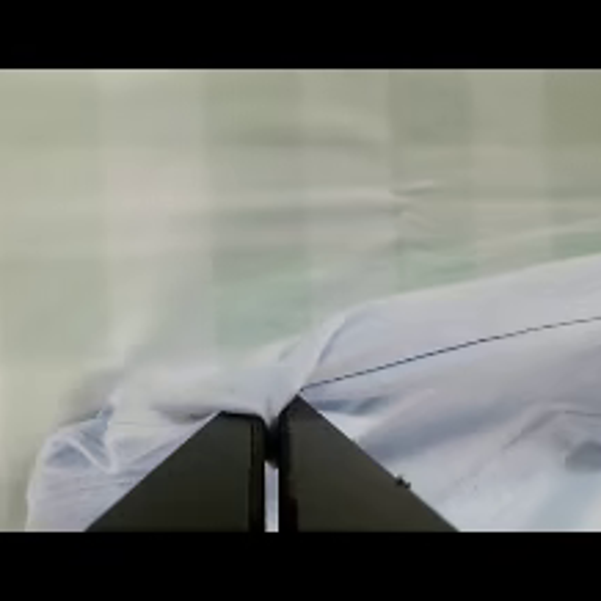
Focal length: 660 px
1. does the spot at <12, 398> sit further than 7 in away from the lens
yes
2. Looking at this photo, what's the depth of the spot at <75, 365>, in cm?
around 24.3 cm
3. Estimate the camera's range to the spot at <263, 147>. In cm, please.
around 26.6 cm
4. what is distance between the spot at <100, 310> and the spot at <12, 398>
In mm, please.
around 44 mm
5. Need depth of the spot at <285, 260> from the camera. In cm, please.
around 26.9 cm
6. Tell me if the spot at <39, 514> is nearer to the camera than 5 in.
no
